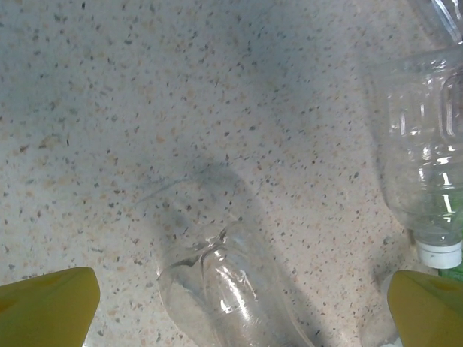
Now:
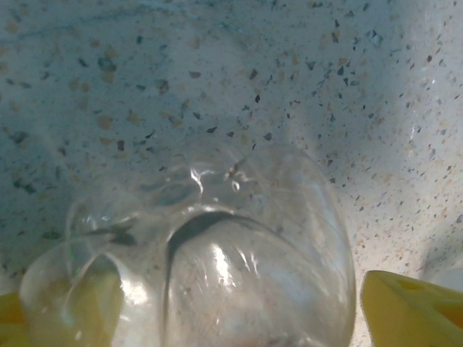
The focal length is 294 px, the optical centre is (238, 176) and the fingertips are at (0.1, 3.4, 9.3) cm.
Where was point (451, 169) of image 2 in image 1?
[359, 212]
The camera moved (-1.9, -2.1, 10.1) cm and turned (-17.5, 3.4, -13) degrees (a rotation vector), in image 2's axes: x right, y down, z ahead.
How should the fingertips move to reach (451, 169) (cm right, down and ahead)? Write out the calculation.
Match in image 1: (359, 212)
Lens distortion: small
With the camera's turn undone = (359, 212) rotated by (17.5, -3.4, 13) degrees = (338, 146)
Shift in x = 338 - 451 = -113 px
Pixels from centre = 338 - 238 = 100 px
Depth = (focal length × move right - pixels from centre × move ahead) / shift = (294 × (-1.9) - 100 × 10.1) / (-113) = (-558.6 - 1010) / (-113) = -1568.6 / (-113) = 13.9 cm
Right of the camera = (x - centre x) × depth / focal length = (451 - 238) × 13.9 / 294 = 10.1 cm
Down from the camera = (y - centre y) × depth / focal length = (169 - 176) × 13.9 / 294 = -0.3 cm
From the fingertips = (right, down, depth) - fingertips = (10.1, -0.3, 13.9) - (0.1, 3.4, 9.3) = (10.0, -3.7, 4.6) cm
Would the fingertips close on that exact spot? no
